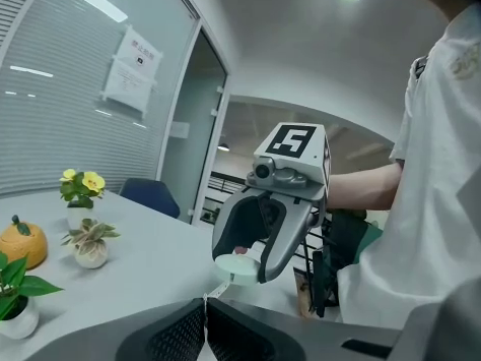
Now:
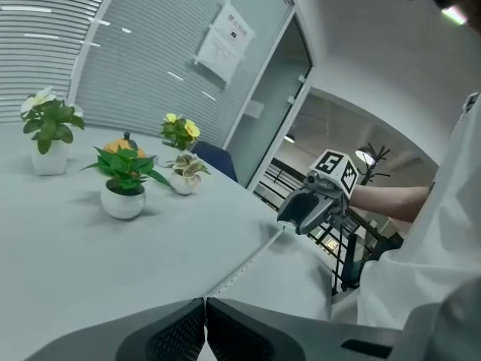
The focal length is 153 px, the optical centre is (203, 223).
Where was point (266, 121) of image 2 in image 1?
[195, 138]
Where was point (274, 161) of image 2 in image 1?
[213, 174]
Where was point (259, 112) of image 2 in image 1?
[186, 131]
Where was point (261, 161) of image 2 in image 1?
[200, 178]
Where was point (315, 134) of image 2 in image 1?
[245, 138]
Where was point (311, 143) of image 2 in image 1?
[244, 147]
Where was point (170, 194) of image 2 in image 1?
[79, 275]
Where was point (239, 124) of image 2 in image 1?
[168, 149]
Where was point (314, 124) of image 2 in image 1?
[241, 129]
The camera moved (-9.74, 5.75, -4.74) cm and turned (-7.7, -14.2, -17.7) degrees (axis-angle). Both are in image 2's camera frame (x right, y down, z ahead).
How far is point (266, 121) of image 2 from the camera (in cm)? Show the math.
In image 1: (195, 138)
Lens distortion: too large to triangulate
Depth by eye ≈ 171.4 cm
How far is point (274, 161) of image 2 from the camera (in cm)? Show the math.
In image 1: (213, 174)
Lens distortion: too large to triangulate
Depth by eye ≈ 209.1 cm
